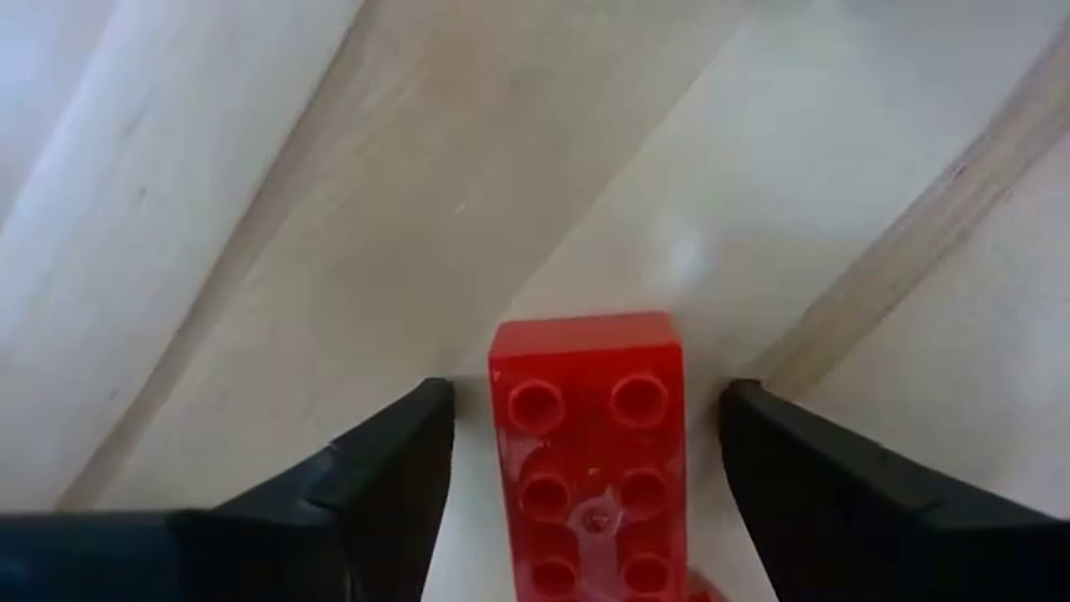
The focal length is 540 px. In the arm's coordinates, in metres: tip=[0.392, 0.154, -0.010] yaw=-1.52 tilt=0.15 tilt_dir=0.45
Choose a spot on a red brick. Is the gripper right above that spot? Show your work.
Red brick: at (589, 443)
Spot straight below the gripper: (589, 401)
Offset right in the image ≈ -0.001 m
Offset up in the image ≈ 0.001 m
Image right, in the arm's axes = (cos(yaw), sin(yaw)) = (cos(-1.52), sin(-1.52)) = (0.051, -0.999)
Image up, in the arm's axes = (-sin(yaw), cos(yaw)) = (0.999, 0.051)
Move = offset right × image right + offset up × image up = -0.001 × (0.051, -0.999) + 0.001 × (0.999, 0.051) = (0.001, 0.001) m
New position = tip + move = (0.392, 0.154) + (0.001, 0.001) = (0.393, 0.155) m
Distance to move = √(0.001² + 0.001²) = 0.001 m
Lined up (within 0.02 m)? 0.001 < 0.02, so yes
